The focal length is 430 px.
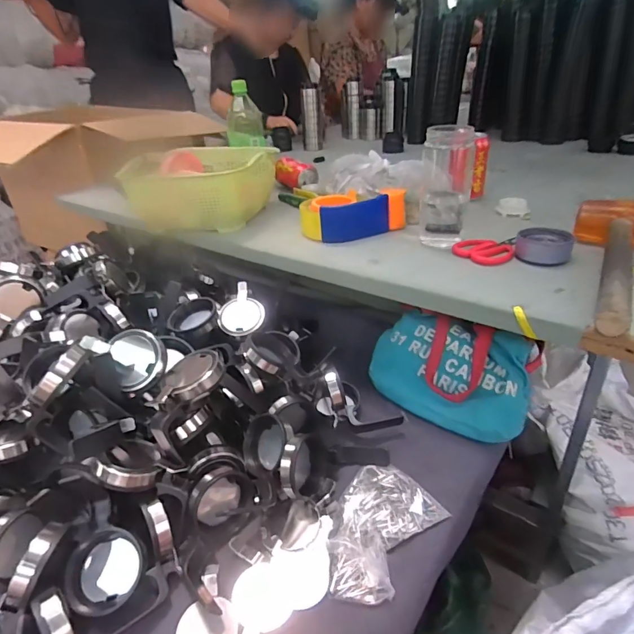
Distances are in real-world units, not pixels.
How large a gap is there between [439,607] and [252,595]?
1.401ft

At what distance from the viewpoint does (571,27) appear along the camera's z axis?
41.47 inches

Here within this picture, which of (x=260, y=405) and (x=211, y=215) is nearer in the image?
(x=260, y=405)

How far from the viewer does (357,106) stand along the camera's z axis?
138.4 cm

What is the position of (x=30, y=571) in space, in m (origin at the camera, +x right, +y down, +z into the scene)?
(-0.248, 0.221, 0.373)

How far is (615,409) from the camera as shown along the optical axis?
917 mm

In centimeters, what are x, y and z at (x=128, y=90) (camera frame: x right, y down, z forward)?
(-71.0, -85.2, 161.9)

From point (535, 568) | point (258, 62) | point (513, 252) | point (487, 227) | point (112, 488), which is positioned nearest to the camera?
point (112, 488)

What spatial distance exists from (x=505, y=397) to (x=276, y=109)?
58.64 inches

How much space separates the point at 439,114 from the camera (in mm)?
1243

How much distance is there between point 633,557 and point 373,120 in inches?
50.41

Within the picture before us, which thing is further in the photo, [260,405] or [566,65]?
[566,65]

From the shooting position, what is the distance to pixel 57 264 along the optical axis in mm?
708

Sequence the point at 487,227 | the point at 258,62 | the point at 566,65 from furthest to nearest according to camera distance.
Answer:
1. the point at 258,62
2. the point at 566,65
3. the point at 487,227

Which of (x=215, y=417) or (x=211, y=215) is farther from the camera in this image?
(x=211, y=215)

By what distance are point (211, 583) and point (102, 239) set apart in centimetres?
70.0

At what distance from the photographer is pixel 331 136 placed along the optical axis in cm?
154.9

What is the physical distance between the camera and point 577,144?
3.622ft

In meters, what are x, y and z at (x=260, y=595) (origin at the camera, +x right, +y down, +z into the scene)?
(-0.055, 0.270, 0.417)

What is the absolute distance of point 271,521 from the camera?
1.588 ft

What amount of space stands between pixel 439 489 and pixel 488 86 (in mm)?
1250

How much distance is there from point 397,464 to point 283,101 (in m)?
1.509

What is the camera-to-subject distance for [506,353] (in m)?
0.556
